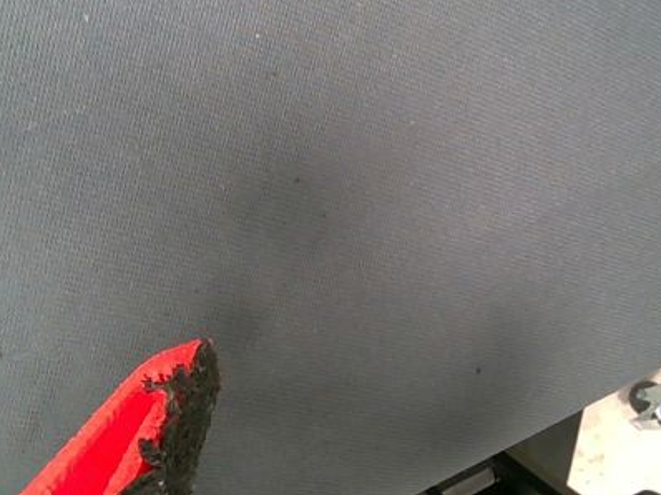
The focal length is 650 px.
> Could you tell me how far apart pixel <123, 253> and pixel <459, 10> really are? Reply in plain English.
Approximately 0.091 m.
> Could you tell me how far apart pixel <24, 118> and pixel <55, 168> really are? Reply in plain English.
Approximately 0.011 m.
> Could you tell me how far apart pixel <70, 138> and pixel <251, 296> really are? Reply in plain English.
Approximately 0.050 m.
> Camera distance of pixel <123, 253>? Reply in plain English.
I'd say 0.141 m.
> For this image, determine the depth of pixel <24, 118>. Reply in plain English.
About 0.130 m from the camera.
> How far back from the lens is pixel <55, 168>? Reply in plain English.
0.134 m from the camera.
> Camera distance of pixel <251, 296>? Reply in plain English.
Roughly 0.150 m.
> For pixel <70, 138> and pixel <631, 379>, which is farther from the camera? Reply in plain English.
I'd go with pixel <631, 379>.
